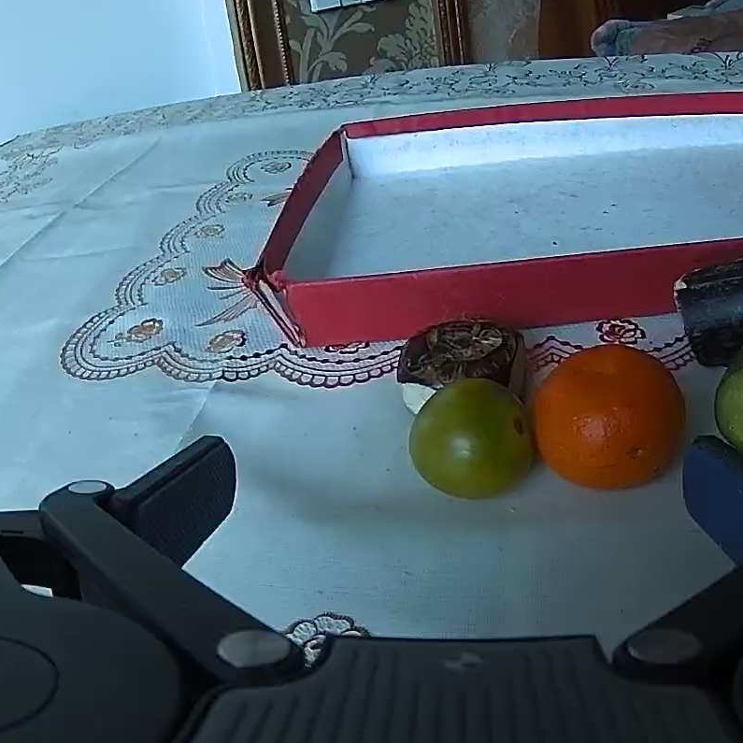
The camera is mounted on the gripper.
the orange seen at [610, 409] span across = 1.7 inches
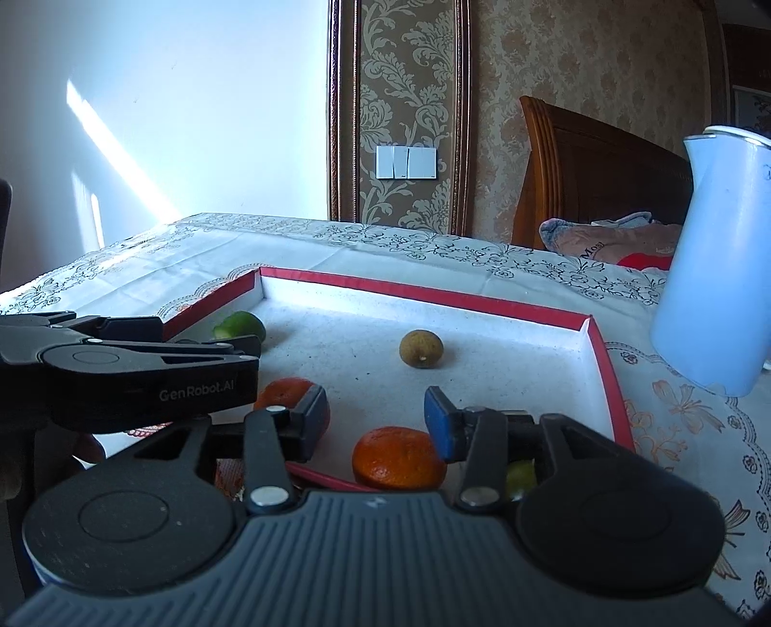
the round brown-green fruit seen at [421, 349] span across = 1.2 inches
